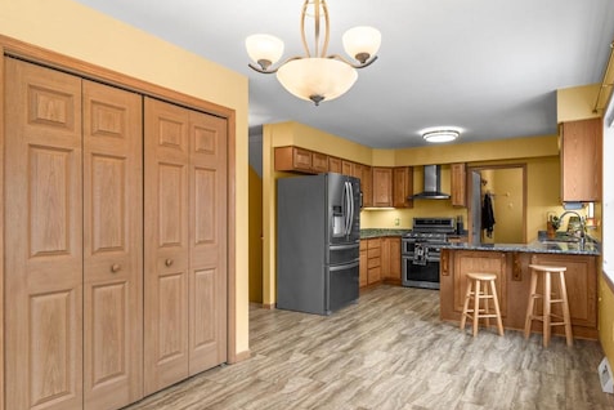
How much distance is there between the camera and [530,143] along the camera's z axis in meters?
5.76

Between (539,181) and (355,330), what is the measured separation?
4.34m

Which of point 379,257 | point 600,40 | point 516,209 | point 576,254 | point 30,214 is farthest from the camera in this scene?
point 516,209

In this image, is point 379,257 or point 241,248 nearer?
point 241,248

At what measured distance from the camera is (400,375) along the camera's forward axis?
2892 millimetres

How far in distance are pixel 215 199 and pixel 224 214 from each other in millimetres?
157

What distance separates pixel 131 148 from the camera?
263 cm

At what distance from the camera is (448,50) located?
9.41 feet

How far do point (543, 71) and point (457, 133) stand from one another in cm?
214

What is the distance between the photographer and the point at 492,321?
4011mm

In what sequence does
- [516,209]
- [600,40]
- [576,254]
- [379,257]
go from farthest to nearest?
[516,209], [379,257], [576,254], [600,40]

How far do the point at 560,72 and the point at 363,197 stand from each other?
13.3 feet

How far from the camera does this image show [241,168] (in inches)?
133

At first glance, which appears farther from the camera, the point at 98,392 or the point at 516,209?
the point at 516,209

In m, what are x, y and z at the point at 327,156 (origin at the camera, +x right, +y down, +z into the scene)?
(0.32, -0.71, 5.74)

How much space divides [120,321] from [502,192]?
822 centimetres

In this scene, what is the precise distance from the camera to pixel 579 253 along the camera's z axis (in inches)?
136

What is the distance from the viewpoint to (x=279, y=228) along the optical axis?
5.16m

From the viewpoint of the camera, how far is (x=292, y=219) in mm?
5039

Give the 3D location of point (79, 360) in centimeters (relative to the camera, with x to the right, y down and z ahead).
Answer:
(-130, 90, 234)

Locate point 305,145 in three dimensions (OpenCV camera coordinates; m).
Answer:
(0.00, -0.81, 5.28)

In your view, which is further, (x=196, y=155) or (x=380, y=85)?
(x=380, y=85)

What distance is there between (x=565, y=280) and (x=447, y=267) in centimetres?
117
